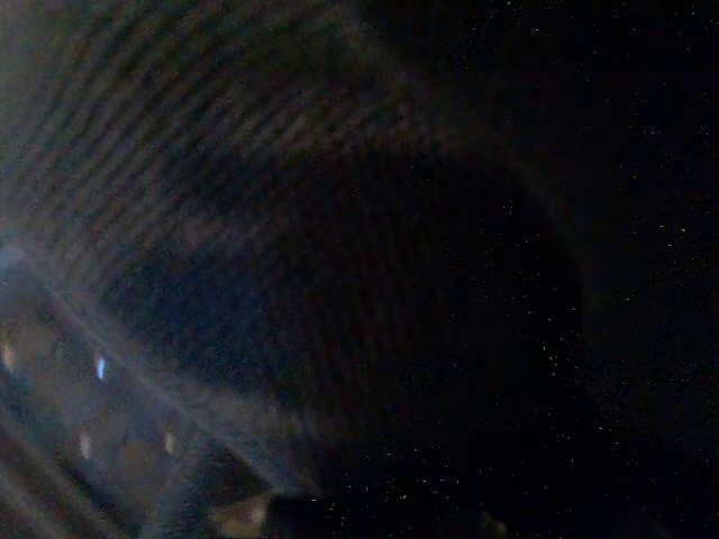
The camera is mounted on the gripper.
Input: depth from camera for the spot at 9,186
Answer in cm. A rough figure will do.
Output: 7
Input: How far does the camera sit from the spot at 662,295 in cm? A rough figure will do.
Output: 7
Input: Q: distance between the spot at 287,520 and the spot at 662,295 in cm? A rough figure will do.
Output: 6
